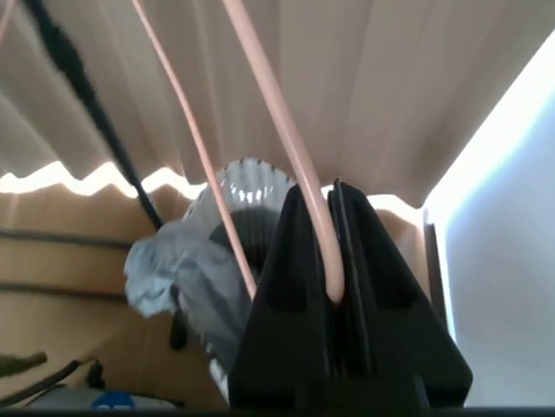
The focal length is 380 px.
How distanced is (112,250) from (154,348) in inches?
11.85

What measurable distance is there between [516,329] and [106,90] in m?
1.00

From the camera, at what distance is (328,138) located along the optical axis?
1.07m

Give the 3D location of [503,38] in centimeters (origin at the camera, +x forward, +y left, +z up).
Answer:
(69.6, -43.3, 32.6)

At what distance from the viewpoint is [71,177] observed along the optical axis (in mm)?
1158

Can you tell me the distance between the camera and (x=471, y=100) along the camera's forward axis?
32.17 inches

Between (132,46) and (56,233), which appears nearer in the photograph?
(132,46)

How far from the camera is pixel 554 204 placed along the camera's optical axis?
0.62 metres

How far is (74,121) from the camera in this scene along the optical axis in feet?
3.18

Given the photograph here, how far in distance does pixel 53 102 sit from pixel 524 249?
107.0 centimetres

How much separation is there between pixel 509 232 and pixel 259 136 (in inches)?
25.95

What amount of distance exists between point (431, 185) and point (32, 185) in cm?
117.8

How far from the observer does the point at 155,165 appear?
1.15 metres

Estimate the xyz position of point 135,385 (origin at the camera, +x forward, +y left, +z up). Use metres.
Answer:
(0.942, 0.351, -0.437)

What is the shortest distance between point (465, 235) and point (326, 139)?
451 mm

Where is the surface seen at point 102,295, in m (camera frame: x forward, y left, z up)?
(1.031, 0.471, -0.235)

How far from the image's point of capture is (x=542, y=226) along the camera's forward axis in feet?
2.13

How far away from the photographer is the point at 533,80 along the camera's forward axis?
0.67 m

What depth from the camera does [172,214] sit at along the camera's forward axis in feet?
3.74
